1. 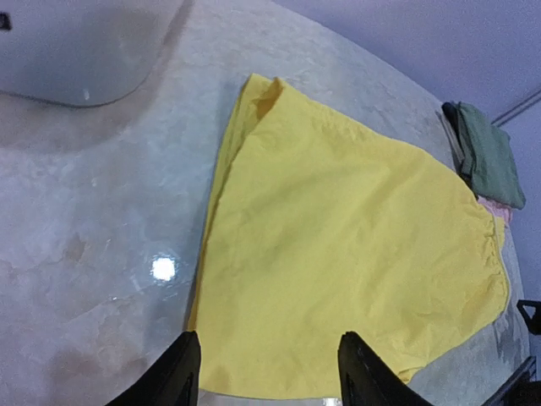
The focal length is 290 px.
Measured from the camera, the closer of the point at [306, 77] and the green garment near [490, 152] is the point at [306, 77].
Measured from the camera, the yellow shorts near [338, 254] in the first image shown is 0.26 m away.
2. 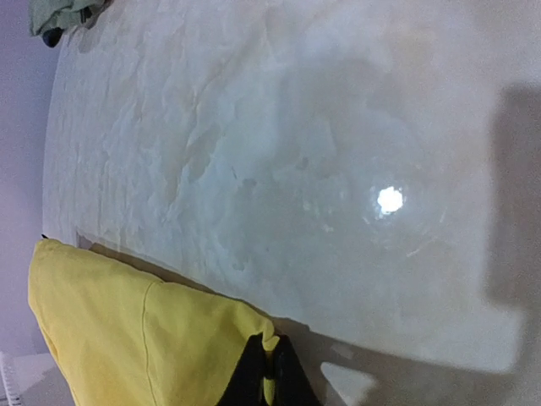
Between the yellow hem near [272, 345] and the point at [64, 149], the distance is 0.35 m.
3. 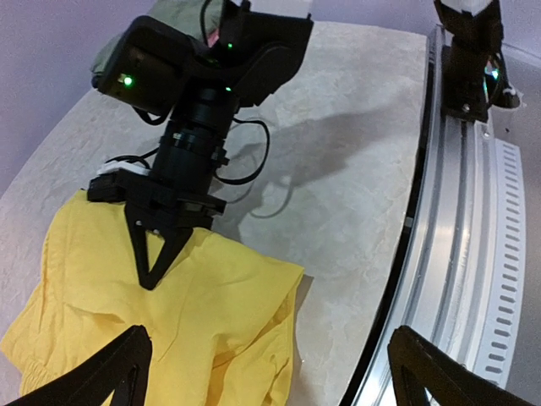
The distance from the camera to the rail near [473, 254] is 0.22 m.
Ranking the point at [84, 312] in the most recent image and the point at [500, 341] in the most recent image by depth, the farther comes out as the point at [84, 312] in the most recent image.
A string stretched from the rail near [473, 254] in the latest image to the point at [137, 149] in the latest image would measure 0.45 m.
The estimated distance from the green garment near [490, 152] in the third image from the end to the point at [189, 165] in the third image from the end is 0.62 m.
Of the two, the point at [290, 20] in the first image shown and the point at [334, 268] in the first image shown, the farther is the point at [290, 20] in the first image shown.
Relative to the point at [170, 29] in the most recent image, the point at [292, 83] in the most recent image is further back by 0.22 m.
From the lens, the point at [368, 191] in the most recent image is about 0.28 m away.
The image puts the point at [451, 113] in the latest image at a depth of 0.32 m.
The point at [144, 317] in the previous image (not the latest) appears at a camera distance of 0.12 m.
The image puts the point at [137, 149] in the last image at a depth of 0.40 m.
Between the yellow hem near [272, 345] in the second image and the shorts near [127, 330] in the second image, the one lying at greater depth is the shorts.
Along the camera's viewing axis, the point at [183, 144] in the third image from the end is 0.25 m out.
